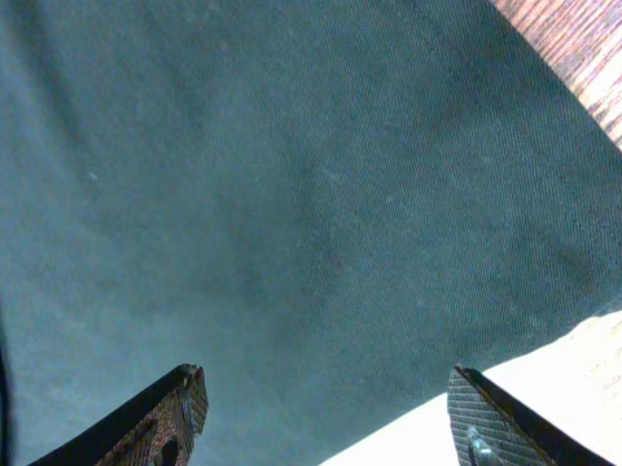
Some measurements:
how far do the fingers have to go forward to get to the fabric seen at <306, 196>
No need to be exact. 8cm
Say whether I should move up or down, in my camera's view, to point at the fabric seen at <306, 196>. Up
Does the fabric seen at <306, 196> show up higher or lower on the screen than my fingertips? Higher
